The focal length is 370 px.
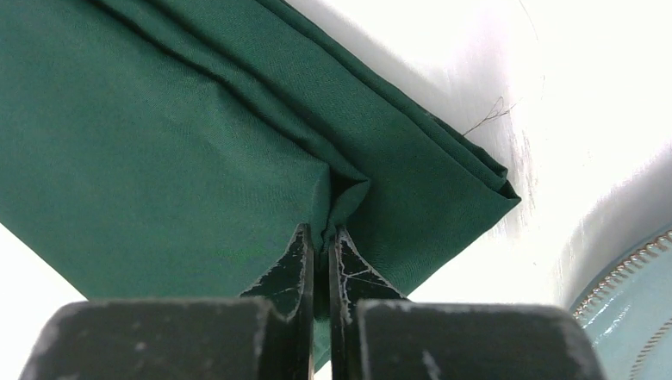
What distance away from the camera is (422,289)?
17.4cm

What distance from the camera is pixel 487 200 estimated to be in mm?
141

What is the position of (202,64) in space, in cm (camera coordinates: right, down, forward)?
(-5.6, -5.3, 15.4)

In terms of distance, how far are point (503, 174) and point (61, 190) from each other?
25.5cm

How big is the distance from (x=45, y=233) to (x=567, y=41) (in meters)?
0.320

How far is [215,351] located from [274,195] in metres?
0.135

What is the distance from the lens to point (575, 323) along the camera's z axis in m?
0.034

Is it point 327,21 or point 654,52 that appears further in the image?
point 327,21

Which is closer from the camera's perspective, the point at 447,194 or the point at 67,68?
the point at 447,194

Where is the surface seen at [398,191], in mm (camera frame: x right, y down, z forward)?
(25, 1, 151)

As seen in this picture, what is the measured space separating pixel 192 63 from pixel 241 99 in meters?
0.027

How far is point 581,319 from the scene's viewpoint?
13.1cm

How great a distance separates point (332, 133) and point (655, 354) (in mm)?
146

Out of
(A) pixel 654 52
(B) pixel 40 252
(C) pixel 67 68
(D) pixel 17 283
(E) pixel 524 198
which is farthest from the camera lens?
(D) pixel 17 283

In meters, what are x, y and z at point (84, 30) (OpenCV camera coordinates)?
(-0.114, -0.072, 0.164)

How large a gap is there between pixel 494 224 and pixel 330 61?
0.088 m

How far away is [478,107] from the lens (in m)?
0.135

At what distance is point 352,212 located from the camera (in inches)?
6.27

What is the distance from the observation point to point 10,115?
0.216m

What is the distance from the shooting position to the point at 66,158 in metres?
0.216

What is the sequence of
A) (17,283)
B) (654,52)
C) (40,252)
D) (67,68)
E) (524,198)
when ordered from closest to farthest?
(654,52), (524,198), (67,68), (40,252), (17,283)

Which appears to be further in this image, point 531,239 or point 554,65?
point 531,239

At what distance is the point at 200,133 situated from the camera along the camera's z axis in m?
0.168
